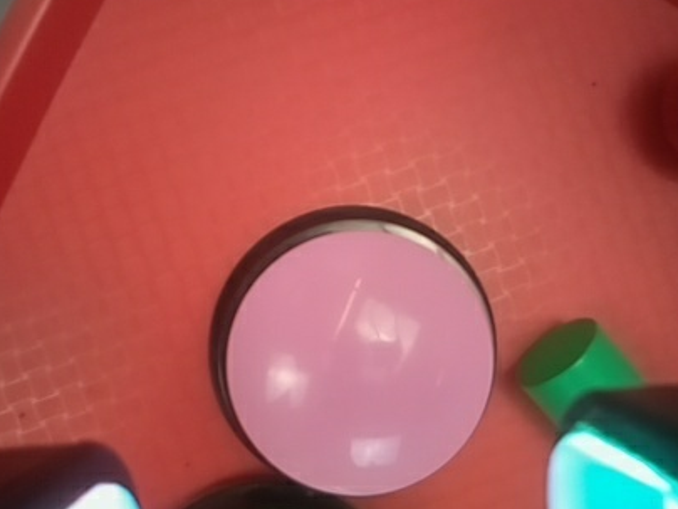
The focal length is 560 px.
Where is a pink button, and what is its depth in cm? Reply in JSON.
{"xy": [356, 380], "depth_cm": 14.3}
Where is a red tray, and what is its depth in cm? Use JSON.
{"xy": [237, 51], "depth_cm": 17.0}
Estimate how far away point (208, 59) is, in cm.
16.9
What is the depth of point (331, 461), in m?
0.14
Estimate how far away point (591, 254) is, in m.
0.18
